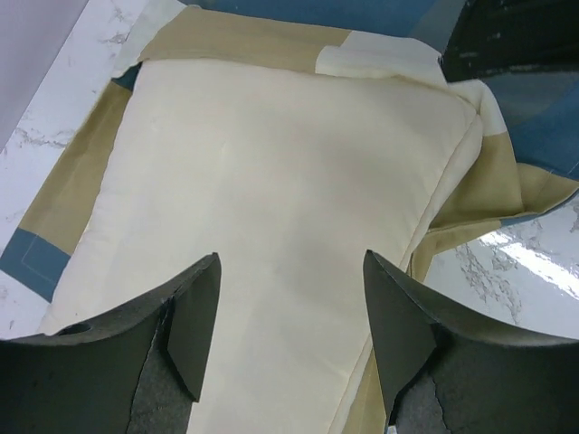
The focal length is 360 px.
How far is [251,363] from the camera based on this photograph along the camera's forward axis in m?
0.238

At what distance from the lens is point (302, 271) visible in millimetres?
235

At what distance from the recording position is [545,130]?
258 mm

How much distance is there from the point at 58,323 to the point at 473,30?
367 mm

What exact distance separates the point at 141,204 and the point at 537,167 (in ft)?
0.982

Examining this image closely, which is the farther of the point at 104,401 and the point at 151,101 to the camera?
the point at 151,101

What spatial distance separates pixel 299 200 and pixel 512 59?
0.142 meters

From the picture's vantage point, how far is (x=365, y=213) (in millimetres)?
232

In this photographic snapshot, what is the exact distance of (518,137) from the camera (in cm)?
26.0

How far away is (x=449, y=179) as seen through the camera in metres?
0.229

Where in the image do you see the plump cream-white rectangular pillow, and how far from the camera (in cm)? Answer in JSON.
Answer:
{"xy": [270, 153], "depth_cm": 25.0}

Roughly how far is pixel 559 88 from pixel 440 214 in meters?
0.124

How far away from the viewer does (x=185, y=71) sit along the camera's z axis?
28.8 cm

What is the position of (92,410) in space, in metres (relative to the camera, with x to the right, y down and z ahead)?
(-0.036, 0.034, 0.062)

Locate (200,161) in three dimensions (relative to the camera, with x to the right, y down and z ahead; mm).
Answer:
(-72, -44, 269)

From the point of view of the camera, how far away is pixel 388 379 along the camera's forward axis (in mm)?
114

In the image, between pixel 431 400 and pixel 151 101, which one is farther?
pixel 151 101

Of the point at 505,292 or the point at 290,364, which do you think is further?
the point at 505,292
